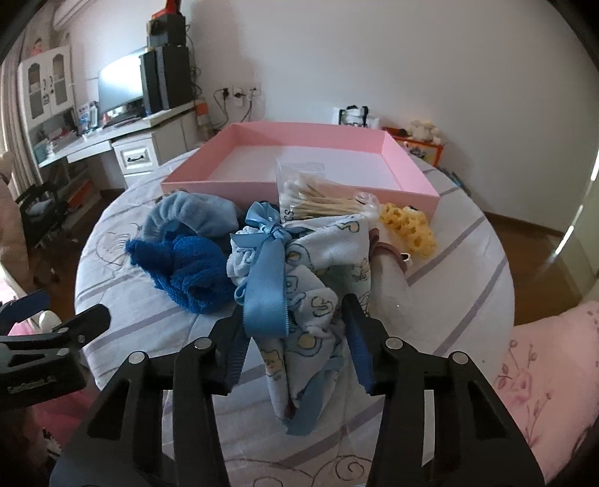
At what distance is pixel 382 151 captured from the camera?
14.83 inches

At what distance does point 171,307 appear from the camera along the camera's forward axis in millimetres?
149

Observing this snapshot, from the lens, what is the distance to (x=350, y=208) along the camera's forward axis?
134 millimetres

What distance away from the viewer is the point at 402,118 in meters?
1.119

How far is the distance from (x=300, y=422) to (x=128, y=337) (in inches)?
5.19

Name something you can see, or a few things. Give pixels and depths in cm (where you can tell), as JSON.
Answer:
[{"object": "open pink box", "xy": [249, 163], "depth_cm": 33.2}, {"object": "pale blue printed cloth", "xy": [322, 258], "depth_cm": 10.3}, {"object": "pink hair tie", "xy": [389, 254]}, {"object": "blue satin ribbon", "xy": [266, 289], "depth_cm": 8.8}, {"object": "dark blue towel", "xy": [187, 269], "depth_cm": 13.3}]

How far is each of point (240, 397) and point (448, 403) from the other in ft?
0.349

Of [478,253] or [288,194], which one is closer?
[288,194]

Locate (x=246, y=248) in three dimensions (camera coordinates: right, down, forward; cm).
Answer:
(-2.4, 0.3, 11.0)

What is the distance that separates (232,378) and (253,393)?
56 millimetres

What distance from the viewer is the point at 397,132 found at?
3.682 ft

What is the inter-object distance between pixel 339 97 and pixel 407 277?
1.254 metres

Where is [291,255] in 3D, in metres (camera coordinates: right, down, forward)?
(-0.002, 0.006, 0.102)

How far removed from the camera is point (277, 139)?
390mm

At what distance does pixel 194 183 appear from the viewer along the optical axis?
200 mm

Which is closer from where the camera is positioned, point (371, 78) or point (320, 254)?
point (320, 254)

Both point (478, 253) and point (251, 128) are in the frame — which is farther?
point (251, 128)

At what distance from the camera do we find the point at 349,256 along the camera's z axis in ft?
0.339
